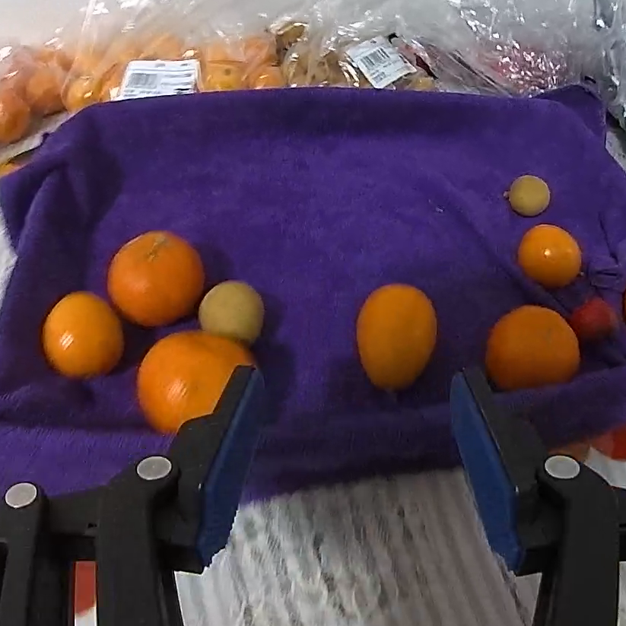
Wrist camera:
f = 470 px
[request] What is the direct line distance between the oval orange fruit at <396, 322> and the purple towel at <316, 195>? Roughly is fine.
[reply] about 11 centimetres
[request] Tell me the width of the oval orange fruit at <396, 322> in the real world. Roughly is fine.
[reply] about 3 centimetres
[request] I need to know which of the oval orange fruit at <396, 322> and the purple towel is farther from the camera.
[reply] the purple towel
